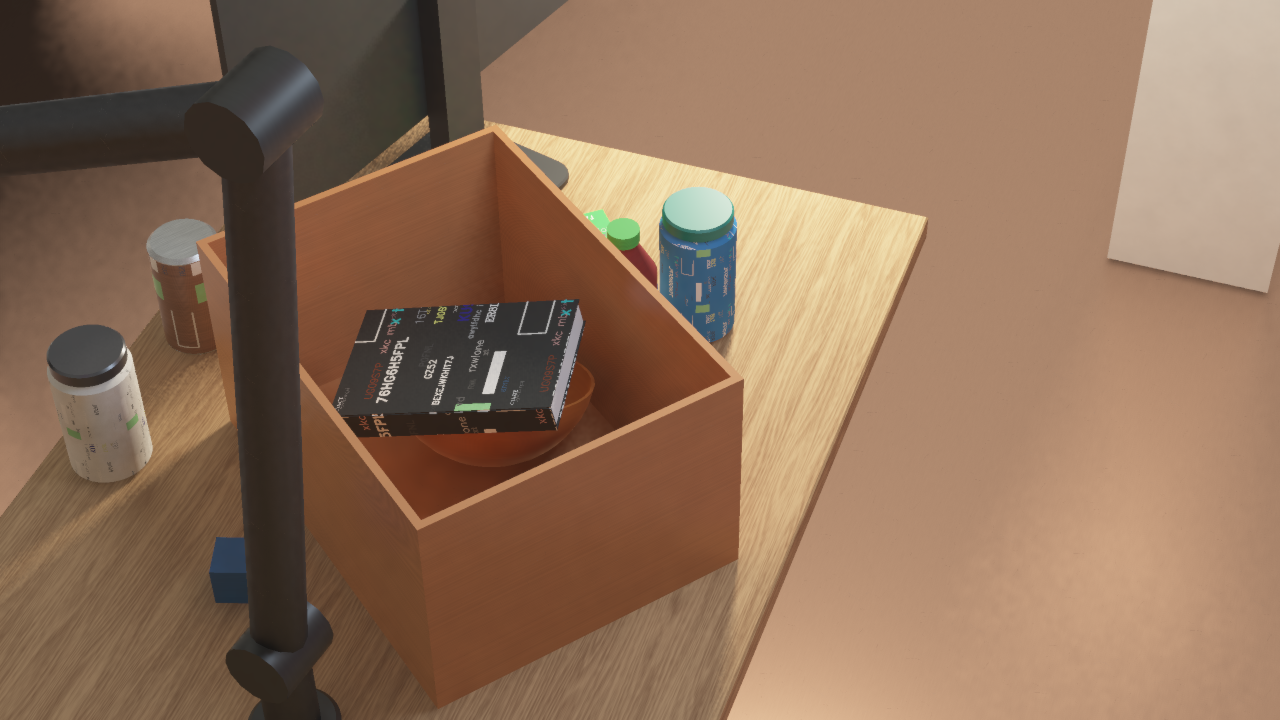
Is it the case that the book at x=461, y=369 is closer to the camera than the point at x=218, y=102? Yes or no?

No.

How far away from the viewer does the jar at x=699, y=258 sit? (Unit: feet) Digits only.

6.8

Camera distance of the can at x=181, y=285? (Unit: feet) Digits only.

6.9

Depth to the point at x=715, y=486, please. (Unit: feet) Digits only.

6.2

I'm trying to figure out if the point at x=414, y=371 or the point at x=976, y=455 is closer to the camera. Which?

point at x=414, y=371

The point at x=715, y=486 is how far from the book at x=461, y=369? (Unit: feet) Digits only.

0.8

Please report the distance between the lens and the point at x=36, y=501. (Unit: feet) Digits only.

6.6

